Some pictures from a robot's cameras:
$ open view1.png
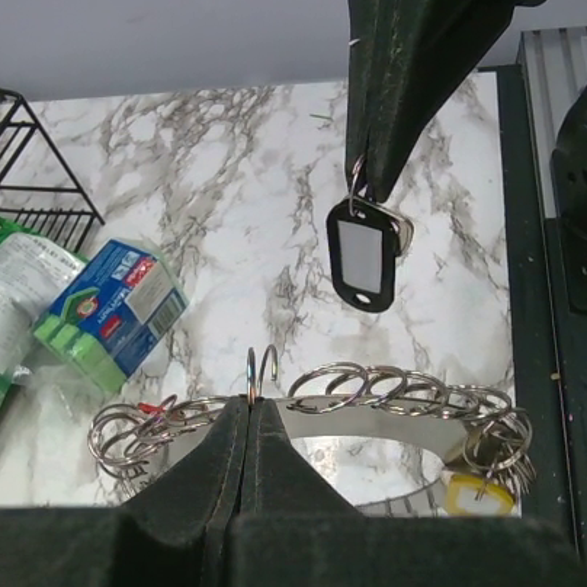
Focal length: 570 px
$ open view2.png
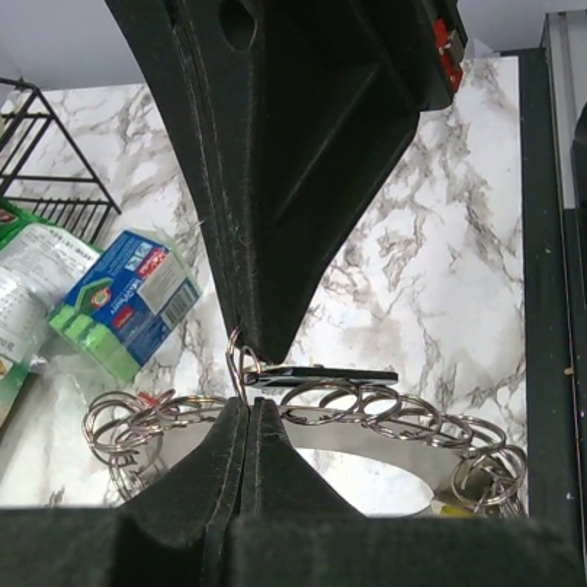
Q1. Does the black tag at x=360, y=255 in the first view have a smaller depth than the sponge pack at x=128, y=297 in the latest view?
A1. yes

